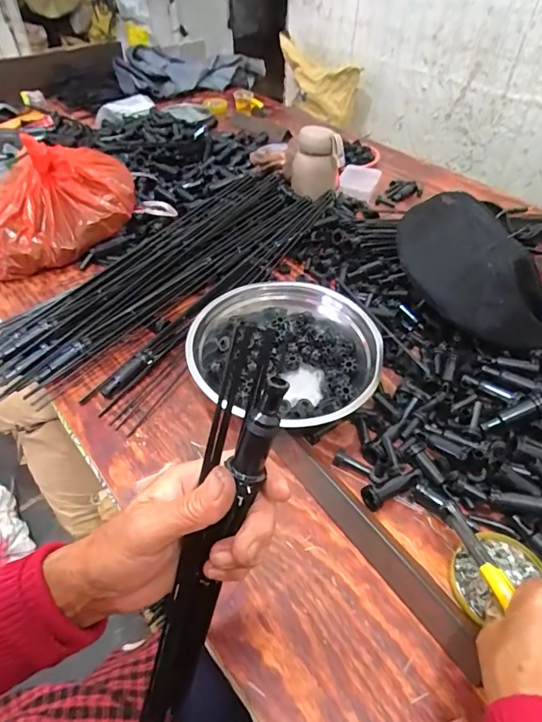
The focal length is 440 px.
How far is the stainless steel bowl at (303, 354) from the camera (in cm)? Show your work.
Opposite edges: (185, 356), (383, 356)
Actual size ≈ 23.8 cm
Apparent size = 383 - 185 = 198 px
Distance from the camera = focal length · actual size / apparent size = 440 · 23.8 / 198 = 52.9 cm
